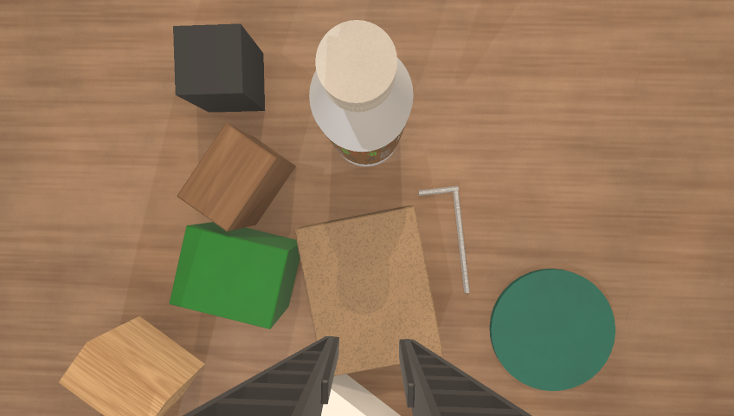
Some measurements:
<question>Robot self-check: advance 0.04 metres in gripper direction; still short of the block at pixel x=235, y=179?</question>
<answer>yes</answer>
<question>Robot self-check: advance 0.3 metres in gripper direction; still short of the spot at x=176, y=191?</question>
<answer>no</answer>
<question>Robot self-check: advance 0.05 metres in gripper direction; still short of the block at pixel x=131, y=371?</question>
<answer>yes</answer>
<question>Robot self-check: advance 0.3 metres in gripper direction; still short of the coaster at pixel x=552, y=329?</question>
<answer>no</answer>
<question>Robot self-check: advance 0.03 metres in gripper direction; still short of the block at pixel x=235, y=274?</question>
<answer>yes</answer>
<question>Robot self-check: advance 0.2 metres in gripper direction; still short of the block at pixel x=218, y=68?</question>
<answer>no</answer>
